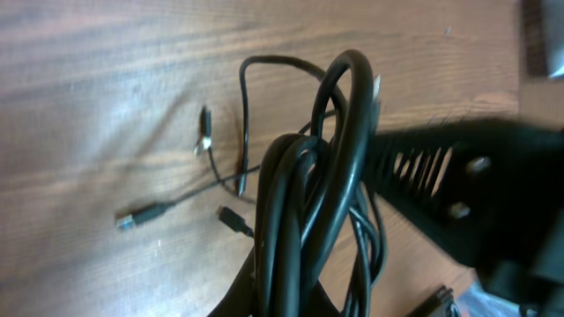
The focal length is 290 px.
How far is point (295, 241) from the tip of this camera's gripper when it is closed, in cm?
3.3

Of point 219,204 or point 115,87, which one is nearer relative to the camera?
point 115,87

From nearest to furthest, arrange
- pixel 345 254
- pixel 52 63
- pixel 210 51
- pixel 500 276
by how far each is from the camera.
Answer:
pixel 500 276, pixel 52 63, pixel 210 51, pixel 345 254

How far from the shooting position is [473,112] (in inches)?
23.77

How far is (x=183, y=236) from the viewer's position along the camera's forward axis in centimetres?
28.1

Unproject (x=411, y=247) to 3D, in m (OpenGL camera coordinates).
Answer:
(0.229, -0.158, -0.506)

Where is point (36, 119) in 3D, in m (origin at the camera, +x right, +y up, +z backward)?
(-0.186, 0.030, -0.214)

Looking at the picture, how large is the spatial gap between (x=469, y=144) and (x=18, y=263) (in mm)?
305

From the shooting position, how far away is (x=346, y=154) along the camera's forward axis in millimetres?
72

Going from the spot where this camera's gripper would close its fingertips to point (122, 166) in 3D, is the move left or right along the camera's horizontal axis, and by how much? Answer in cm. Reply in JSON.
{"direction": "left", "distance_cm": 13.9}

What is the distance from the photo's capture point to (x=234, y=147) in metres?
0.306

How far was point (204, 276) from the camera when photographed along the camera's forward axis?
29.6 centimetres

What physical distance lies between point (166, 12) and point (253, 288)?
273 millimetres

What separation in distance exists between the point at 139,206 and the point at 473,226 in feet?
0.825

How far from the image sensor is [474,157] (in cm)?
11.9

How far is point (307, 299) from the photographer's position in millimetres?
61

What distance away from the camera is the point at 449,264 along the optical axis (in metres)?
0.586

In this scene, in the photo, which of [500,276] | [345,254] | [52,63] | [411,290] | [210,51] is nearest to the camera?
[500,276]

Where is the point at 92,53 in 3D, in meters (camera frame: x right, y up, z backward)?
(-0.155, 0.086, -0.230)

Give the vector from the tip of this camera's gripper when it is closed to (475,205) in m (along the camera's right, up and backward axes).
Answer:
(0.082, 0.014, -0.024)

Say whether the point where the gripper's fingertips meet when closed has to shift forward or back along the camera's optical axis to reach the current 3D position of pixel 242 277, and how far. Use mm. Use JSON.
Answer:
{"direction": "back", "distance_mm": 25}

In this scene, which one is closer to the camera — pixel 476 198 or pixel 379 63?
pixel 476 198

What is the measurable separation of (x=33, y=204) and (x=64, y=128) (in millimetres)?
63

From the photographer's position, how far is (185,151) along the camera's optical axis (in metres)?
0.277

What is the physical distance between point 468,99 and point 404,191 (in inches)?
22.54

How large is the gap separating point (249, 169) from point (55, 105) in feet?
0.584
